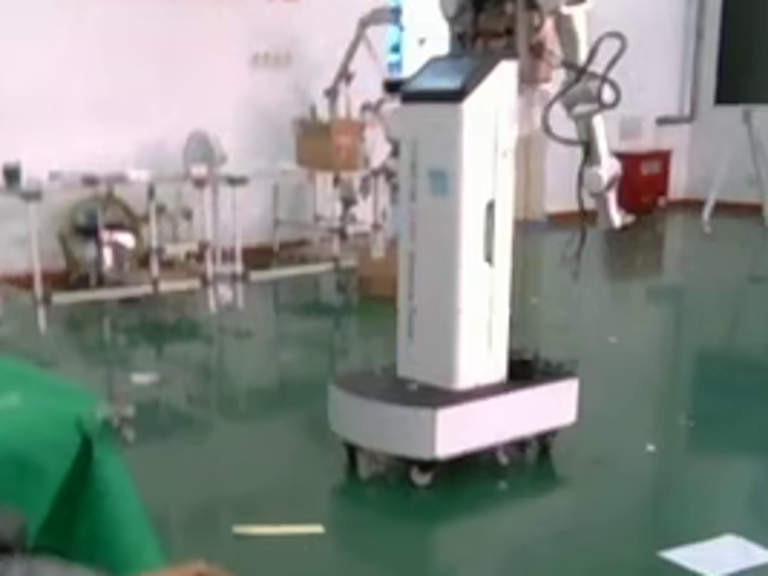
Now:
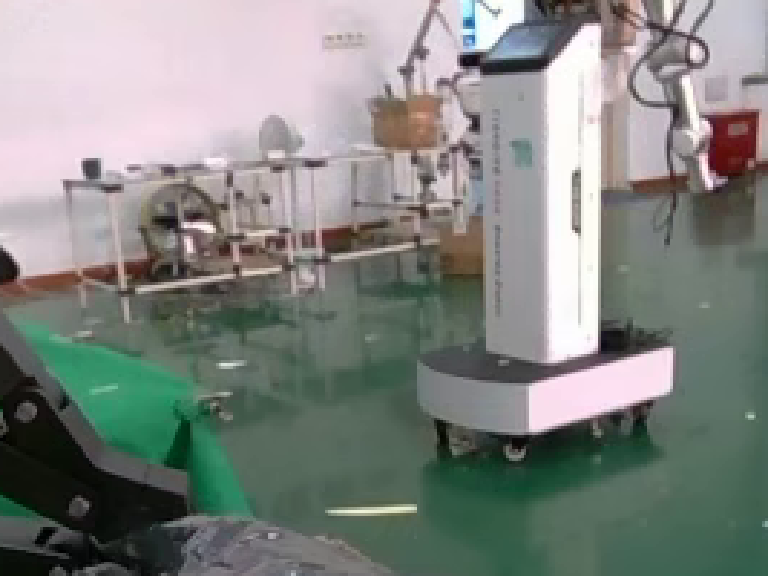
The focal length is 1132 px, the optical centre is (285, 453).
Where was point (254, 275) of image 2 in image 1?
[173, 289]
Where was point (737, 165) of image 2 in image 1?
[649, 203]
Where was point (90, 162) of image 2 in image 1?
[11, 168]
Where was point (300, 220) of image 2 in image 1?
[221, 236]
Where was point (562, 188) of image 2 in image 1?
[475, 219]
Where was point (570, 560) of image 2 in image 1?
out of view
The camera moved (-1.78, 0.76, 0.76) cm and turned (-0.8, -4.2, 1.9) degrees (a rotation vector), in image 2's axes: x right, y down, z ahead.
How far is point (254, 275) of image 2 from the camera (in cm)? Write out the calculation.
Match in image 1: (173, 289)
Lens distortion: small
With the camera's turn undone = (173, 289) rotated by (0.8, 4.2, -1.9) degrees = (251, 276)
Parallax in x = 251 - 254 = -3 px, too small to triangulate
Estimated depth: about 568.8 cm
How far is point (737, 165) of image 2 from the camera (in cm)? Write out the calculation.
Match in image 1: (649, 203)
Lens distortion: small
With the camera's turn undone = (649, 203) rotated by (0.8, 4.2, -1.9) degrees = (735, 166)
Parallax in x = 735 - 737 = -2 px, too small to triangulate
Estimated depth: about 689.2 cm
